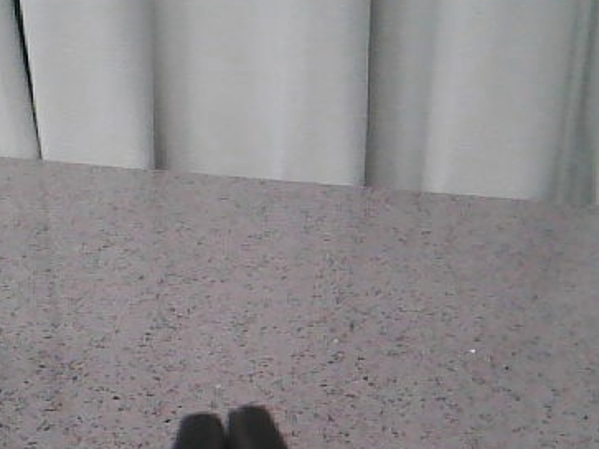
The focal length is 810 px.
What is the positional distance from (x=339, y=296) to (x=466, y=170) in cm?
18.4

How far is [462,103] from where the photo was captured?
1.959 ft

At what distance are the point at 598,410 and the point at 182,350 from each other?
0.692 feet

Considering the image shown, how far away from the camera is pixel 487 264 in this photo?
53.3 centimetres

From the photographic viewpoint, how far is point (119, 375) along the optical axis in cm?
41.1

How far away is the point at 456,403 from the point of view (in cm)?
40.8

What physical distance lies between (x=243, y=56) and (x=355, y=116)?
0.095m

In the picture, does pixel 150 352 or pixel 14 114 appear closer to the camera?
pixel 150 352

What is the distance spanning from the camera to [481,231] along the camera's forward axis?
1.879ft

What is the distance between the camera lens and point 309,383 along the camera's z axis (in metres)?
0.415

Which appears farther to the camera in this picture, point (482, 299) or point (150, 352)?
point (482, 299)

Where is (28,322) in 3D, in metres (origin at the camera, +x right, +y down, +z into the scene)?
(-0.154, 0.056, 0.448)

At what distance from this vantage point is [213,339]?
44.4 cm

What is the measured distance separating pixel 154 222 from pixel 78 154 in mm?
126

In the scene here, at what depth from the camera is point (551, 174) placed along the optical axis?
24.56 inches

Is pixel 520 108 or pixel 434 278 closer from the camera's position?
pixel 434 278

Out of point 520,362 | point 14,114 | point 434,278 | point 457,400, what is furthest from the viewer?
point 14,114

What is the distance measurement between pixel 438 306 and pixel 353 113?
0.185 m

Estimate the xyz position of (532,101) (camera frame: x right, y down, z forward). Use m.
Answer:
(0.163, -0.086, 0.593)

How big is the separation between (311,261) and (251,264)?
0.039m

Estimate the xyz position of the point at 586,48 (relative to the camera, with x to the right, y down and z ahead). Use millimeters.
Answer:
(198, -122, 591)

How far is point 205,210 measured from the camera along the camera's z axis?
58.5 cm

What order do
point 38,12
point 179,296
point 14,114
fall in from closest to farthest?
point 179,296 → point 38,12 → point 14,114
